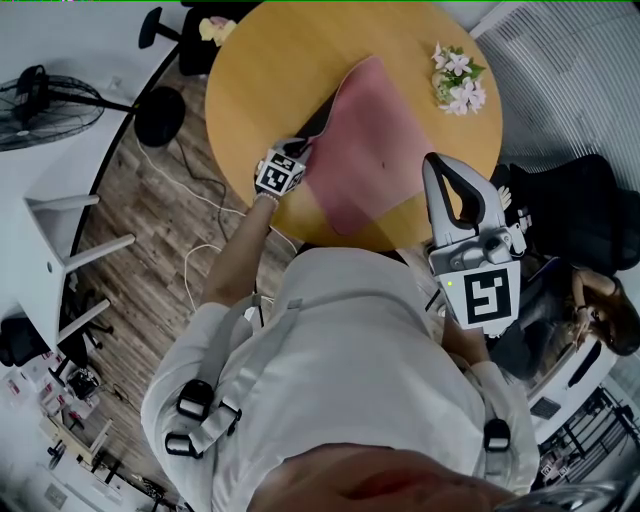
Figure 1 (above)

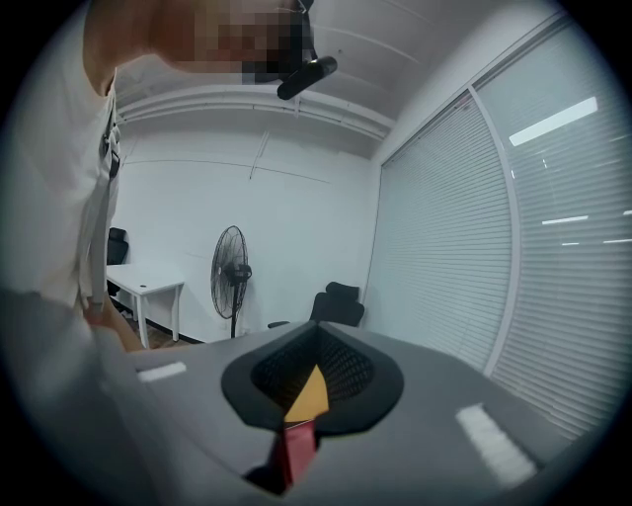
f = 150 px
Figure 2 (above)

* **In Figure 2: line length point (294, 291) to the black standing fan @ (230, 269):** 0.7 m
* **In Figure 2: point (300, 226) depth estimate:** 1.6 m
